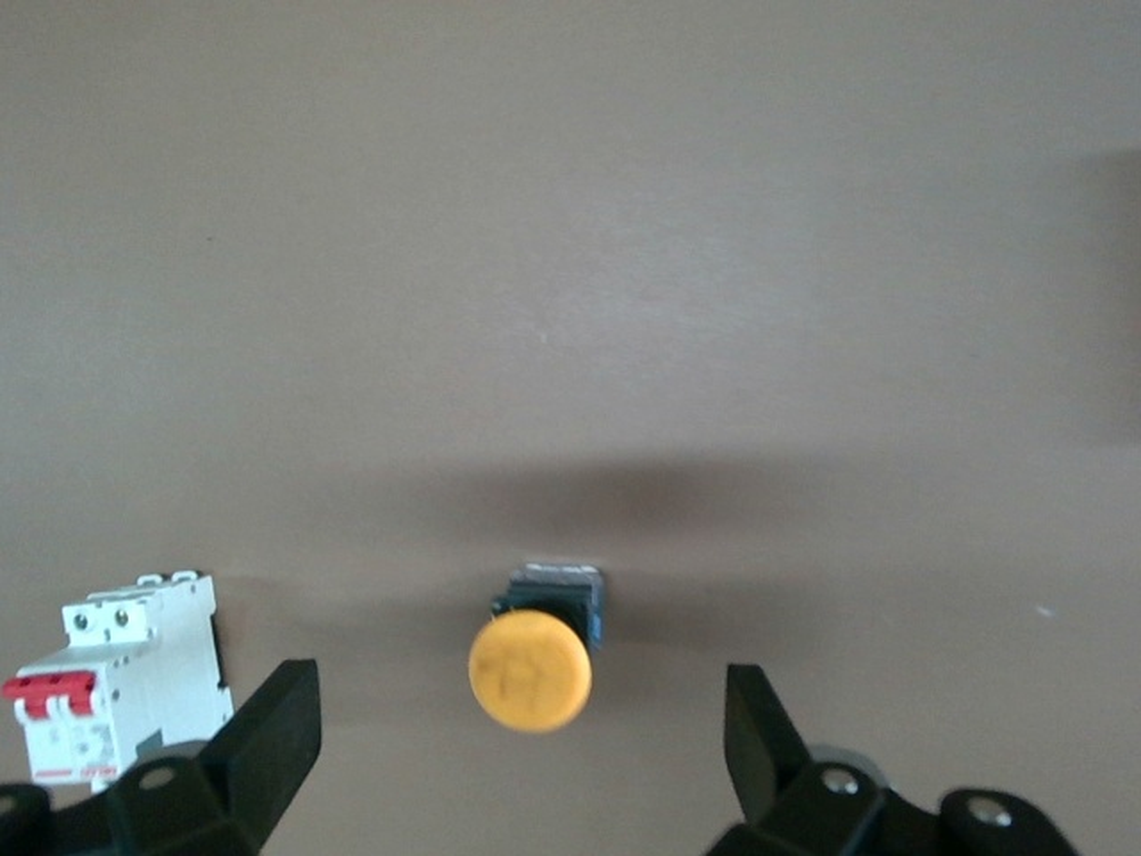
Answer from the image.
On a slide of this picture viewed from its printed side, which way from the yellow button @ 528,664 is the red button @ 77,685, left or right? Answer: left
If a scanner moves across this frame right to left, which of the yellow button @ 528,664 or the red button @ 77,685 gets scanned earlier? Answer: the yellow button
